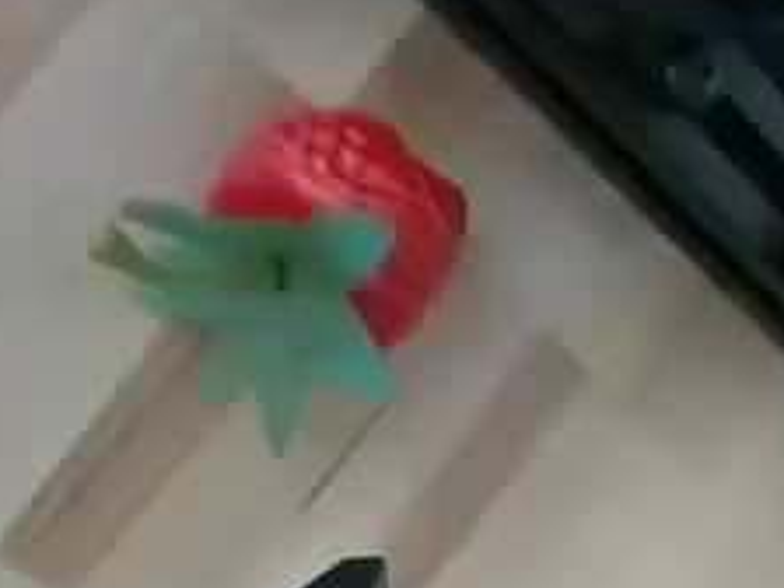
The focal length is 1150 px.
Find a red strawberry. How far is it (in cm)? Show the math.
Position in the image: (320, 159)
Opposite edges: (254, 133), (444, 283)
Span in pixels = sqrt((444 - 254)^2 + (283 - 133)^2) = 242 px
Real span: about 3.2 cm
Distance from the camera = focal length * real span / span in pixels = 1150 * 3.2 / 242 = 15.2 cm
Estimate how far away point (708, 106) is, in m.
0.16
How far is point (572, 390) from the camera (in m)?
0.18
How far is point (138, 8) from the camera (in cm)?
15.0
